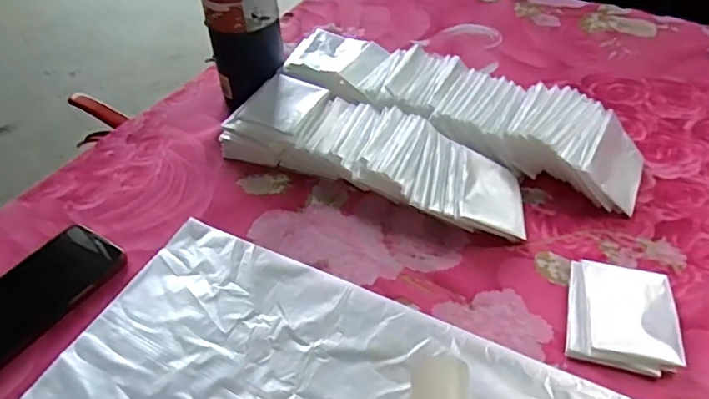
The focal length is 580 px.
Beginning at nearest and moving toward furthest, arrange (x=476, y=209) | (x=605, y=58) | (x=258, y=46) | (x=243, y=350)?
(x=243, y=350) → (x=476, y=209) → (x=258, y=46) → (x=605, y=58)

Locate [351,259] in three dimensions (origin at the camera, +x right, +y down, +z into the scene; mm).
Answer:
(-2, 50, 488)

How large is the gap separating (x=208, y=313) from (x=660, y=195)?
40.9cm

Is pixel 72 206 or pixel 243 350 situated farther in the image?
pixel 72 206

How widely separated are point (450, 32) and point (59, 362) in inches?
22.71

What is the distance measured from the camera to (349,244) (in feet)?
1.638

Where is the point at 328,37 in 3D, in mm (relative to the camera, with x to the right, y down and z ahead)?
(-30, -186, 660)

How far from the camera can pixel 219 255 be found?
1.629ft

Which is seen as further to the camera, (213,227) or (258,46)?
(258,46)

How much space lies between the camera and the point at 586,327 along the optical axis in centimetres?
42.0

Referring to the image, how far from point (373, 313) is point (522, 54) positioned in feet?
1.341

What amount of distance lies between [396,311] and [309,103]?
236 mm

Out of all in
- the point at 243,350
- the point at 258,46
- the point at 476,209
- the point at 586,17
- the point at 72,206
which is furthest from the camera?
the point at 586,17

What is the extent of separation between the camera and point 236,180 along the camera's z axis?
0.565 meters

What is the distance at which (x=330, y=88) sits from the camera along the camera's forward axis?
23.46 inches

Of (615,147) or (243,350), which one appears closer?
(243,350)

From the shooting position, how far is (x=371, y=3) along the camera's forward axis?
80.3 cm

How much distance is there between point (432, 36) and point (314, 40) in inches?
6.92

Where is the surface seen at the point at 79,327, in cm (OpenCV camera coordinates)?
(-21.4, 10.0, 44.9)

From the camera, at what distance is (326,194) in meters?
0.544

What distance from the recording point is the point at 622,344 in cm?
40.9

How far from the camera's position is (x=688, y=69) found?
26.11 inches

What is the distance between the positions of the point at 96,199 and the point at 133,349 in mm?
187
